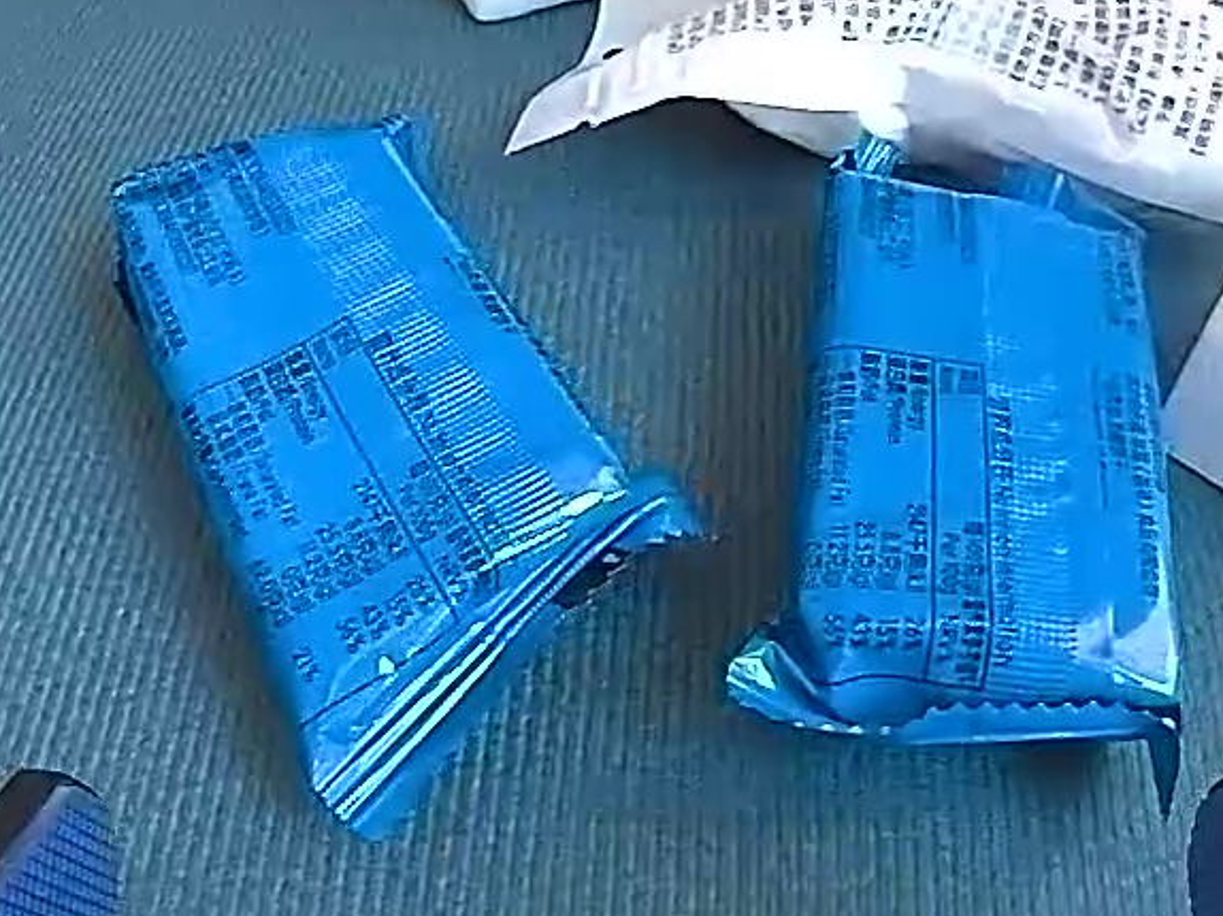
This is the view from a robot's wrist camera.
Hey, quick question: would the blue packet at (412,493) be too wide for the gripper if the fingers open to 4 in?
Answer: No
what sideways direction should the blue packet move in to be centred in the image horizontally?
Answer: Right
